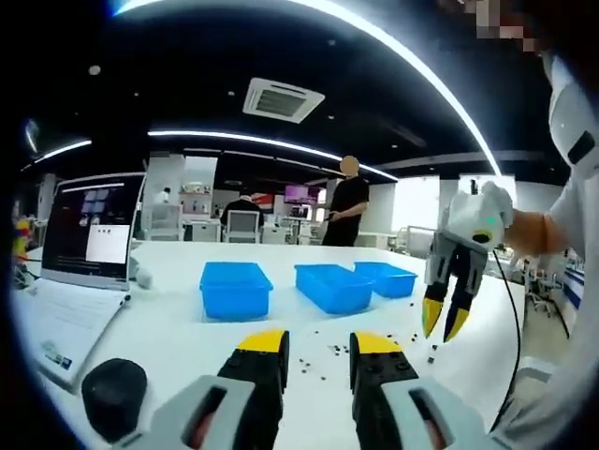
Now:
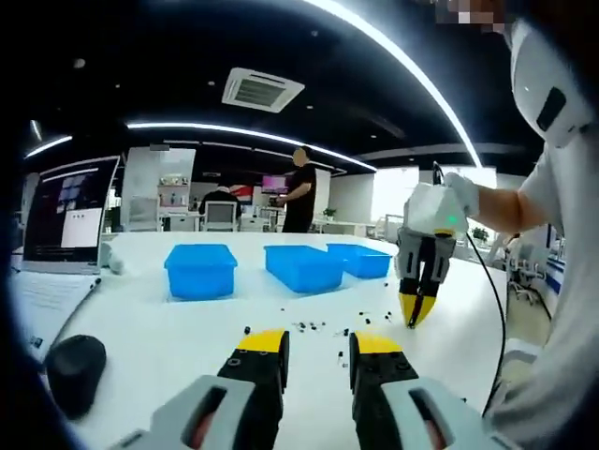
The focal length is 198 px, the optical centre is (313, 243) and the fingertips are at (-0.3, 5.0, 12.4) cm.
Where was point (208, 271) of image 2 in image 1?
[242, 292]
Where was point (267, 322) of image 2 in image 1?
[303, 345]
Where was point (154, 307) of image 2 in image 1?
[188, 327]
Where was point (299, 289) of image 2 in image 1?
[329, 309]
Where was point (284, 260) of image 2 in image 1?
[315, 280]
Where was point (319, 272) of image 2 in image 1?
[349, 292]
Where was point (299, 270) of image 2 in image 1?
[329, 290]
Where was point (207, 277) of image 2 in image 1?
[241, 298]
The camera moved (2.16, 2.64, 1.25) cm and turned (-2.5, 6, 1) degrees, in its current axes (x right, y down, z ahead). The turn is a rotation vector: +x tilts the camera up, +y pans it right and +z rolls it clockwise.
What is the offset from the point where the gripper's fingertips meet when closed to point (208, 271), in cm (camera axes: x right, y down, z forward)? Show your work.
Match in image 1: (242, 292)
Lens distortion: too large to triangulate
Depth ≈ 27.0 cm
Right of the camera ≈ -16.0 cm
Down from the camera ≈ 4.3 cm
From the fingertips = (right, down, depth) − fingertips = (-16.0, 4.3, 27.0) − (-0.3, 5.0, 12.4) = (-15.7, -0.7, 14.6) cm
Between the fingers? no
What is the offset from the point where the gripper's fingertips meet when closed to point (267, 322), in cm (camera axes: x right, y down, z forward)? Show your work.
Match in image 1: (303, 345)
Lens distortion: too large to triangulate
Depth ≈ 23.2 cm
Right of the camera ≈ -5.8 cm
Down from the camera ≈ 10.1 cm
From the fingertips = (right, down, depth) − fingertips = (-5.8, 10.1, 23.2) − (-0.3, 5.0, 12.4) = (-5.5, 5.1, 10.8) cm
Between the fingers? no
